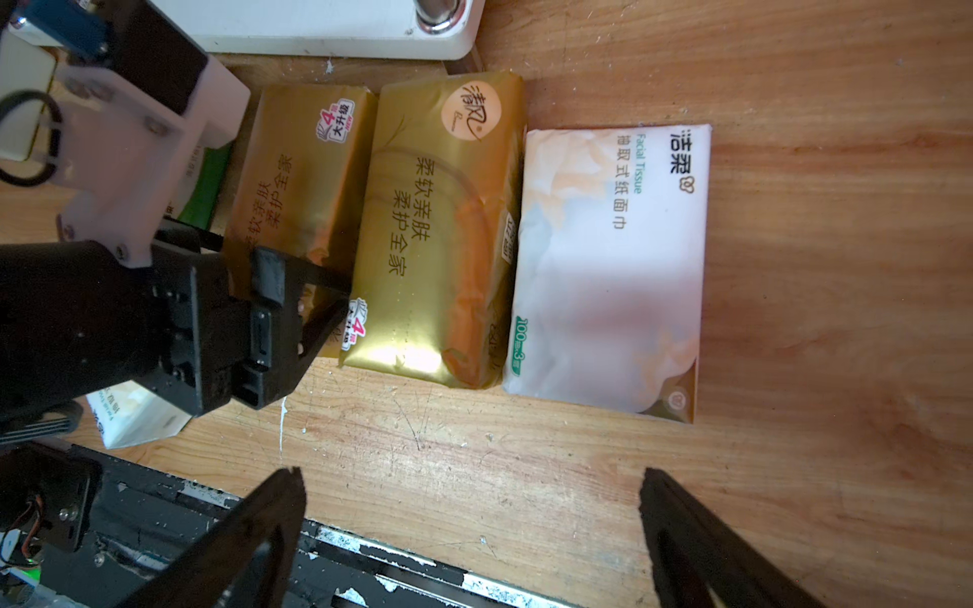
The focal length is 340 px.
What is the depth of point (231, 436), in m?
0.28
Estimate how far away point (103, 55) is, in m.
0.12
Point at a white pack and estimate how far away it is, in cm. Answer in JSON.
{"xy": [611, 264], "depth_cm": 16.2}
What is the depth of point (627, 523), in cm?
19.7
